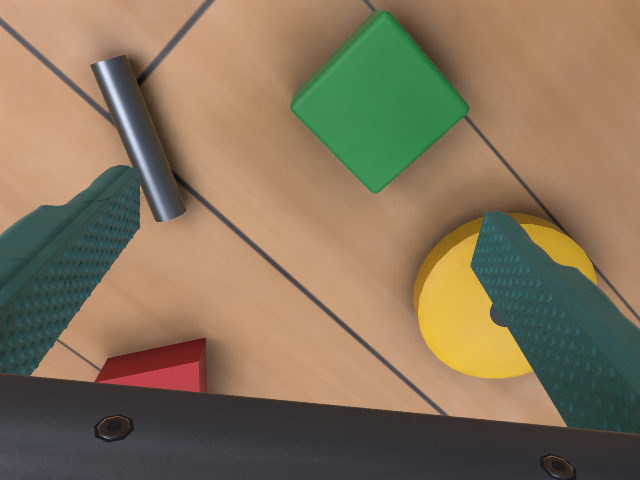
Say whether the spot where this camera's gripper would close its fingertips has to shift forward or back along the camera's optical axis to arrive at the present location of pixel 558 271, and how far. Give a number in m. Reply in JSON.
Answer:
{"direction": "back", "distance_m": 0.047}

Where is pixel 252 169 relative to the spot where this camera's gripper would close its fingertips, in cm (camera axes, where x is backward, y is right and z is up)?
(-5.9, -3.0, 2.6)

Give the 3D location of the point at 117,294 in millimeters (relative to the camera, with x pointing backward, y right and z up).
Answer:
(-294, -109, -29)

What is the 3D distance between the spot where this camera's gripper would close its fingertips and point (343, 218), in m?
0.071

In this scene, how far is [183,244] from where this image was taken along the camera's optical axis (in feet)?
0.927

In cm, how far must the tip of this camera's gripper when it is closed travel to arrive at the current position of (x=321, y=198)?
6.7

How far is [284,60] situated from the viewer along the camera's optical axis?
247mm

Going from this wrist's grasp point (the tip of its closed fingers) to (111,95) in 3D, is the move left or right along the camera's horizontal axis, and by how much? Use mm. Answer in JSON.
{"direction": "left", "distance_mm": 87}

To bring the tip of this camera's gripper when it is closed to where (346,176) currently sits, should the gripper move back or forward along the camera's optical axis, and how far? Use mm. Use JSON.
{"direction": "forward", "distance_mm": 61}

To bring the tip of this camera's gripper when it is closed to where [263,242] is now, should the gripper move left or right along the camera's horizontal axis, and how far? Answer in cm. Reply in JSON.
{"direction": "left", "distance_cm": 2.6}

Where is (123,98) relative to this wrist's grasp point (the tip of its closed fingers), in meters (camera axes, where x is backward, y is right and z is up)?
(-0.029, -0.082, 0.053)

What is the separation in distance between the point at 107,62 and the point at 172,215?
0.237 feet

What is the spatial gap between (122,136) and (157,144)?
1.5 centimetres

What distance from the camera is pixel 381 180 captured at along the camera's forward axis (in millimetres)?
239

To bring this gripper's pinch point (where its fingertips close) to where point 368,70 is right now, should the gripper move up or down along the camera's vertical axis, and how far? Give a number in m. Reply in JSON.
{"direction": "up", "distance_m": 0.060}

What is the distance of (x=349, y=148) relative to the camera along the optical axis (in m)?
0.233

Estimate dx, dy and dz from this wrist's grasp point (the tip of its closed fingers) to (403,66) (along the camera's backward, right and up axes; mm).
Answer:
(-11, 36, 62)

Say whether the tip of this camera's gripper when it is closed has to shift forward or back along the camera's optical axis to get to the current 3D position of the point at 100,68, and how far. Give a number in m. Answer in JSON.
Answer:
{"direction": "forward", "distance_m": 0.024}

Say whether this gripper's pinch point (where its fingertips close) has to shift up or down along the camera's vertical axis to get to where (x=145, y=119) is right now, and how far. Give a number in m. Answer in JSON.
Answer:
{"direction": "up", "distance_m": 0.046}

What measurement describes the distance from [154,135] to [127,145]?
0.50 inches
